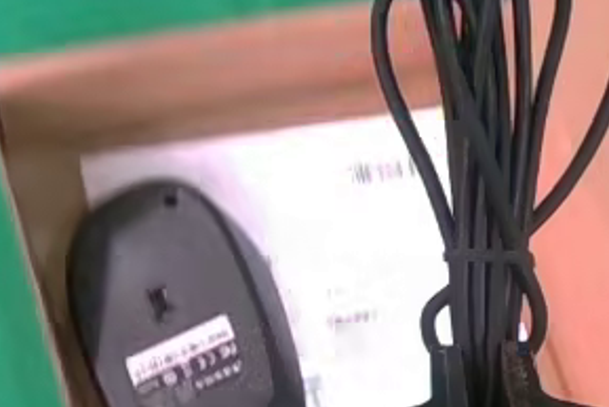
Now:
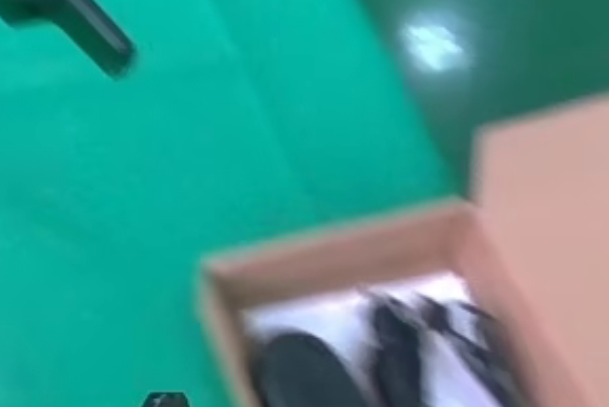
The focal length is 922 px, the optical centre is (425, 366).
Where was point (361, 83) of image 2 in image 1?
out of view
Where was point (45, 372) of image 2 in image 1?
out of view
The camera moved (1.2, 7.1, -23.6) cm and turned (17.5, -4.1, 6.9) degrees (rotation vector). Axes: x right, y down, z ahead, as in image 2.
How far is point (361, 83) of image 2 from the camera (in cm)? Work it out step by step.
Same point in image 1: out of view, so can't triangulate
Estimated depth ~ 68.7 cm
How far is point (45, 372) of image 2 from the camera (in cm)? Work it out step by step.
Same point in image 1: out of view, so can't triangulate
Estimated depth ~ 51.3 cm
